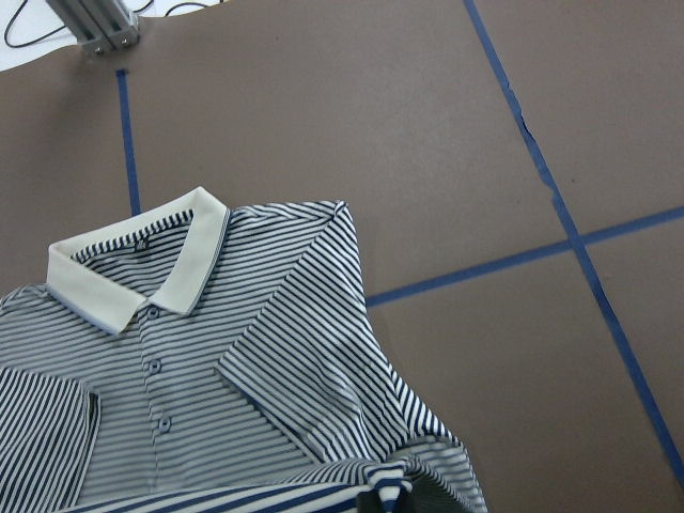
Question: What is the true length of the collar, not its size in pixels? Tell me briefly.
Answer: It measures roughly 16.6 cm.

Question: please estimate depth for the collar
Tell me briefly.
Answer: Around 47.2 cm.

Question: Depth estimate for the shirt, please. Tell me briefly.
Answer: That's 45.5 cm.

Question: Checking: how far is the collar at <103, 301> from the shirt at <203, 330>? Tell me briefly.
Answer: The distance is about 10.5 cm.

